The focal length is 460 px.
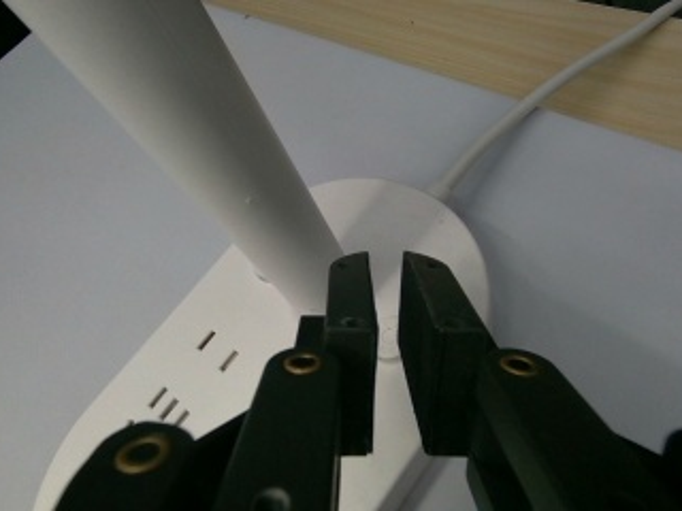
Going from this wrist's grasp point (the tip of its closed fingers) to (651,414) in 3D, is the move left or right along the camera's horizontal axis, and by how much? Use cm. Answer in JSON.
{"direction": "right", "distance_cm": 8.6}

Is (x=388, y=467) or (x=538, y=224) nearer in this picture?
(x=388, y=467)

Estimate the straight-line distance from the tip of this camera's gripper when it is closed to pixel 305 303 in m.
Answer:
0.021

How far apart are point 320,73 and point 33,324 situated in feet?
0.660

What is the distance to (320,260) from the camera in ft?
0.336

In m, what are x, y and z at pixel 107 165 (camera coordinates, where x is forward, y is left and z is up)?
(0.276, 0.140, 0.054)

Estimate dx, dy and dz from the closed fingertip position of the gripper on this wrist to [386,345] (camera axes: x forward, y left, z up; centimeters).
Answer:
(1.6, -0.4, -1.9)

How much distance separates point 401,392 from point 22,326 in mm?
207

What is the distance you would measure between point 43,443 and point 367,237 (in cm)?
16.6

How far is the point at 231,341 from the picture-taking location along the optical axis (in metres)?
0.157

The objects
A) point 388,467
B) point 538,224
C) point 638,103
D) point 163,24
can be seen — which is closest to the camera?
point 163,24

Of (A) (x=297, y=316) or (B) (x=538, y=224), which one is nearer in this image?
(A) (x=297, y=316)

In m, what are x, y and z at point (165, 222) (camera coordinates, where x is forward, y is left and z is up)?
(0.239, 0.091, 0.017)

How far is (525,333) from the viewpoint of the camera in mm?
162

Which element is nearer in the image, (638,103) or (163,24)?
(163,24)

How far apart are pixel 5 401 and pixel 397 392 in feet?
0.633

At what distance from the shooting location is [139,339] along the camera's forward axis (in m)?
0.207

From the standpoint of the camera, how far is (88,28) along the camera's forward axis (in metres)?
0.062

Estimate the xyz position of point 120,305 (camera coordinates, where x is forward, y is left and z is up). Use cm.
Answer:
(22.0, 10.5, -2.4)

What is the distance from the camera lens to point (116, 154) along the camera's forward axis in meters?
0.279

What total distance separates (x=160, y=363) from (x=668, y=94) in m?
0.239

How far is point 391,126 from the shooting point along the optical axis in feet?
0.740

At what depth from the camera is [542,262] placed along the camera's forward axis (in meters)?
0.172

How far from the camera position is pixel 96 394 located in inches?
7.87

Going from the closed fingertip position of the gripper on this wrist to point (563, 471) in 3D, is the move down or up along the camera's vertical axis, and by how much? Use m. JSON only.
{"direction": "down", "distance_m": 0.016}

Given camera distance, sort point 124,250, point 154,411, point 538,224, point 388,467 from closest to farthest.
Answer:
1. point 388,467
2. point 154,411
3. point 538,224
4. point 124,250
